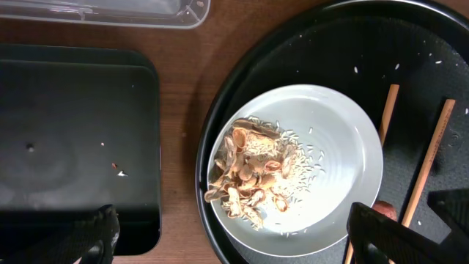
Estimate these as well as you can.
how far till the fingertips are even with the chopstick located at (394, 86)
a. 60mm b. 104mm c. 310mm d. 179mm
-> d
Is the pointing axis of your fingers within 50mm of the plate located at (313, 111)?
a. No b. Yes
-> a
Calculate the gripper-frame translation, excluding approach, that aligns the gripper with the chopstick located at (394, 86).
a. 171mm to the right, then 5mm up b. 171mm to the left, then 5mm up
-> a
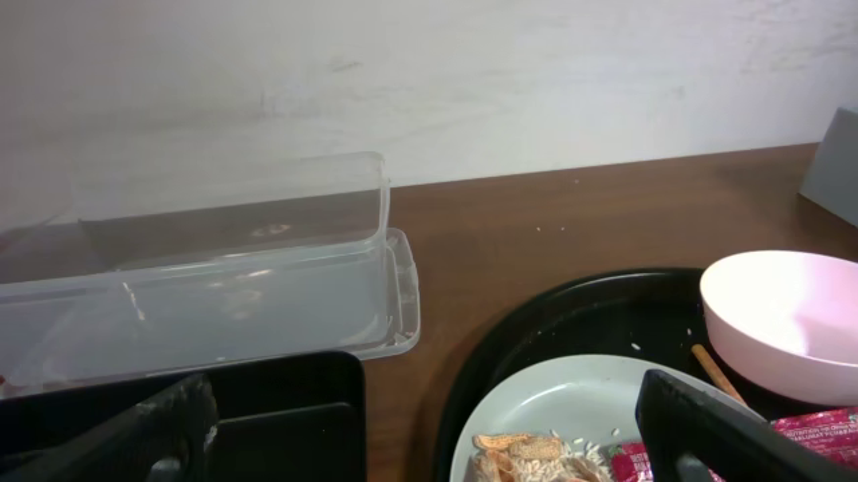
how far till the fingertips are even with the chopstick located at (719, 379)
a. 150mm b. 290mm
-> a
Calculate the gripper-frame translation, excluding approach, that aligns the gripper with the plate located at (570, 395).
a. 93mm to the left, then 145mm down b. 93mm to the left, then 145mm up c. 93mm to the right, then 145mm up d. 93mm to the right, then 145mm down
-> d
